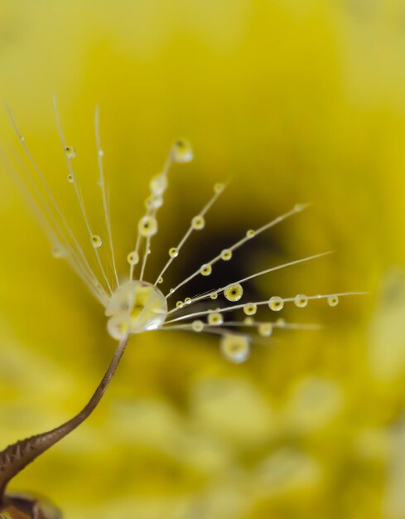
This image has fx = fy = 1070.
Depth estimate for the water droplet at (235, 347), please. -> 3.1 cm
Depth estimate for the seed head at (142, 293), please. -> 3.2 cm
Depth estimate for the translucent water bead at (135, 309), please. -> 3.2 cm
